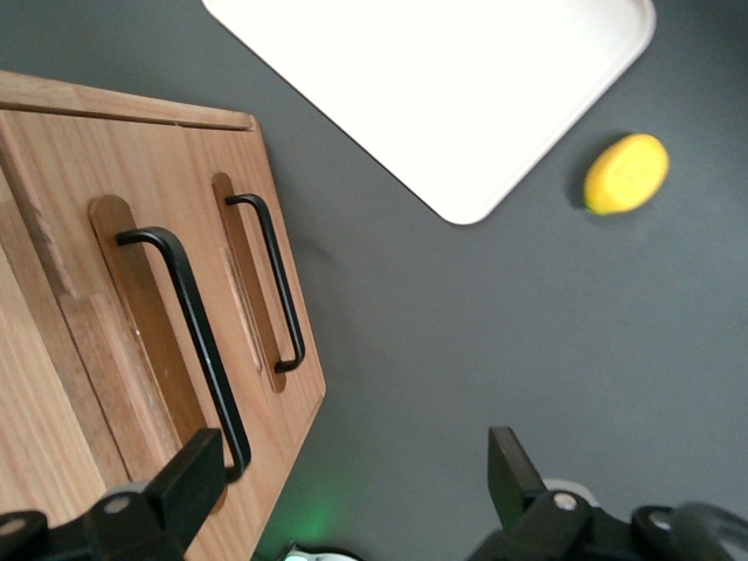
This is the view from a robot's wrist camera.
Operator: Estimate the left/right move needed to align the gripper with the black bar handle at pixel <157, 236>. Answer in a sentence.
Robot: Relative to the jaws, the side-to-side position of the black bar handle at pixel <157, 236> is 11.7 centimeters to the left.
Operator: Still short of the black bar handle at pixel <157, 236> after the jaws advance 5 centimeters straight ahead? Write 1 for yes and 0 for no.
Robot: 1
Operator: In the camera's picture, would you move the gripper up or down to point at the black bar handle at pixel <157, 236>? Answer in a sentence.
Robot: For the jaws to point directly at the black bar handle at pixel <157, 236>, the camera frame direction is up.
